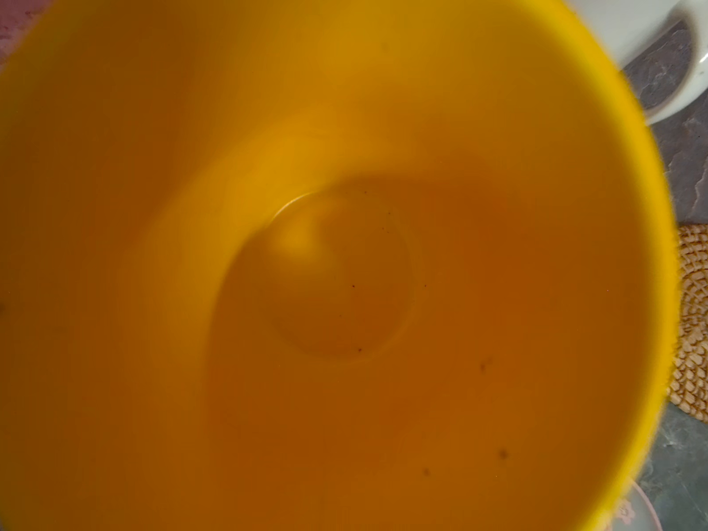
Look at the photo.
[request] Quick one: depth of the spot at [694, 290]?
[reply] 0.178 metres
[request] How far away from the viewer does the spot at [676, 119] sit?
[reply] 0.203 metres
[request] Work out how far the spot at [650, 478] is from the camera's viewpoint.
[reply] 0.163 metres
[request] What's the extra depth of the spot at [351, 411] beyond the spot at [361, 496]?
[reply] 0.029 metres
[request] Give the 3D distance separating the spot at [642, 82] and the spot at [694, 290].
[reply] 0.133 metres
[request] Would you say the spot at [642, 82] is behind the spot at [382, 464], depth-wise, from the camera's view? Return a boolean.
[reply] true
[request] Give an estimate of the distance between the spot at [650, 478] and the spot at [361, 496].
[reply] 0.191 metres
